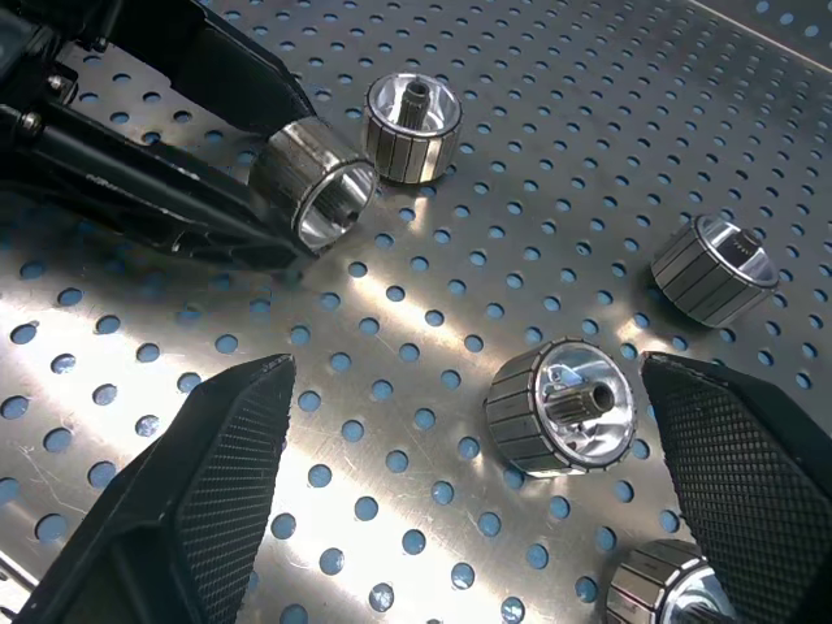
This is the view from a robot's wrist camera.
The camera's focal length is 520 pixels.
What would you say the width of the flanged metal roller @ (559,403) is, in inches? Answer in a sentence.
Width-wise, the flanged metal roller @ (559,403) comes in at 1.6 in.
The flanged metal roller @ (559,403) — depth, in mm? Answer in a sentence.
In camera coordinates, the flanged metal roller @ (559,403) has a depth of 134 mm.
